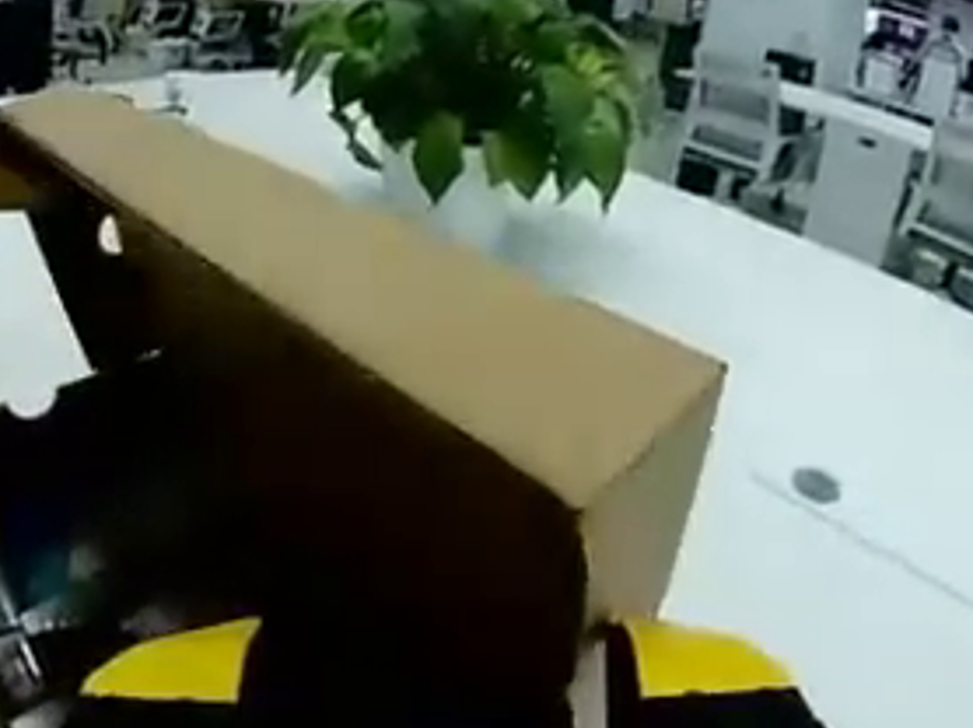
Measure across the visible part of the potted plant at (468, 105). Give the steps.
Actual size ≈ 36.0 cm
Opposite edges: (285, 32), (623, 167)
Size in the image = √((623 − 285)² + (167 − 32)²) = 364 px
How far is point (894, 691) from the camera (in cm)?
30.2
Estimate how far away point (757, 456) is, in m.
0.499
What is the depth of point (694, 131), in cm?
330.8
